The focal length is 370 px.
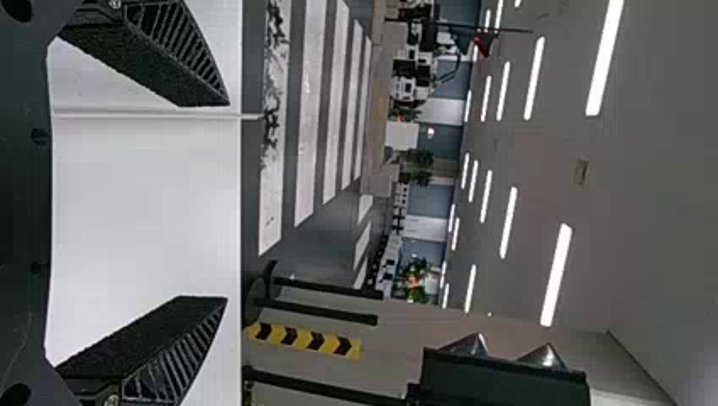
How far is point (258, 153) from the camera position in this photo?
7.804 ft

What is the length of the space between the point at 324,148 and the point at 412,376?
240.5 cm

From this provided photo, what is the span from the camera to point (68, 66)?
30.5 centimetres

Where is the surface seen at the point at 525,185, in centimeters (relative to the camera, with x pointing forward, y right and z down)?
(562.3, 255.7, -24.7)

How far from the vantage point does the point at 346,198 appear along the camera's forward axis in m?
5.61

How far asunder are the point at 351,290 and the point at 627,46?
10.366ft

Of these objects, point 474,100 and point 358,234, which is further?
point 474,100

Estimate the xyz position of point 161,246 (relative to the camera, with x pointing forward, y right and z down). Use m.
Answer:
(0.448, -0.242, 0.055)

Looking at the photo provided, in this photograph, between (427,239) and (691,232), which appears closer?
(691,232)

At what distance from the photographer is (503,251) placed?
633.9 centimetres

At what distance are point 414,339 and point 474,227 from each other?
727.7cm

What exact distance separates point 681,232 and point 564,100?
265.9 centimetres

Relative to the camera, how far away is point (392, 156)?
975.9 centimetres

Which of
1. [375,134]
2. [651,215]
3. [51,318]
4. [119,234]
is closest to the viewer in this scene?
[51,318]

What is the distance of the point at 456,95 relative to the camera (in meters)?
13.94

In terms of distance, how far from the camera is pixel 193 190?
0.50 meters

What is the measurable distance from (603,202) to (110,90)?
3.76 metres

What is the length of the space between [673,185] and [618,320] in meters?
1.10

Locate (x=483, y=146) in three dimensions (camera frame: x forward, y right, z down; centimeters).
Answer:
(964.5, 326.5, -144.8)

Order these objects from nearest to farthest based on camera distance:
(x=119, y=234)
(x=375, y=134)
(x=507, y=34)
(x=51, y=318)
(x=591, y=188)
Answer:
(x=51, y=318) < (x=119, y=234) < (x=591, y=188) < (x=375, y=134) < (x=507, y=34)

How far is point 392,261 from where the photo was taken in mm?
10658

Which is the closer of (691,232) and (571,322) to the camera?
(691,232)

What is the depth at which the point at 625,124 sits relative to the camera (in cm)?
304.8
